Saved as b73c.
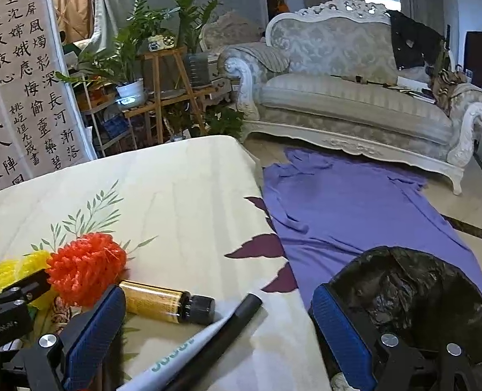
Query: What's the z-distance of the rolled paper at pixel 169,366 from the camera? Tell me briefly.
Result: 12 cm, roughly.
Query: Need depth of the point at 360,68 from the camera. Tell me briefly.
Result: Estimated at 168 cm.
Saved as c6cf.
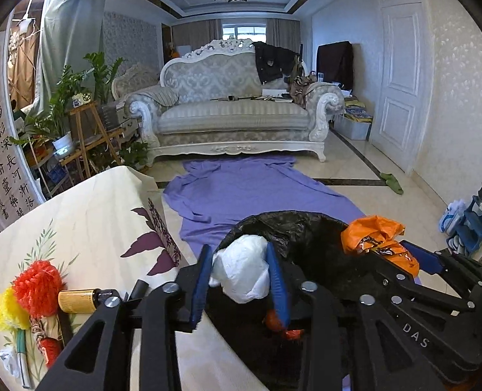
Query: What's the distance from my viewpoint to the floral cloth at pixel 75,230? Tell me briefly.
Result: Close to 21 cm.
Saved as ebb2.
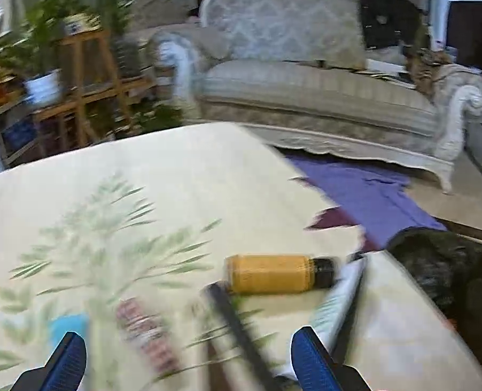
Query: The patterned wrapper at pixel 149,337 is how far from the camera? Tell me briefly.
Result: It's about 16 cm away.
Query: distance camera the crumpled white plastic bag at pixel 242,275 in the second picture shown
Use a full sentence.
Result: The camera is 10 cm from the crumpled white plastic bag at pixel 242,275 in the second picture shown.
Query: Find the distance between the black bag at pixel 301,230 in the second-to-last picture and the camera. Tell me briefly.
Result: Close to 31 cm.
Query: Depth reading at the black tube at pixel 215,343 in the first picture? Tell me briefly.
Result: Around 14 cm.
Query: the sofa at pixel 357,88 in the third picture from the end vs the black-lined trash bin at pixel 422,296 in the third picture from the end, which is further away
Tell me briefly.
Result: The sofa is the more distant one.
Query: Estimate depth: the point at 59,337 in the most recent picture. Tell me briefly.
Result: The depth is 16 cm.
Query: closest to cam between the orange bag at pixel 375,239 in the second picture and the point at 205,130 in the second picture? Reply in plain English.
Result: The orange bag at pixel 375,239 in the second picture, it seems.
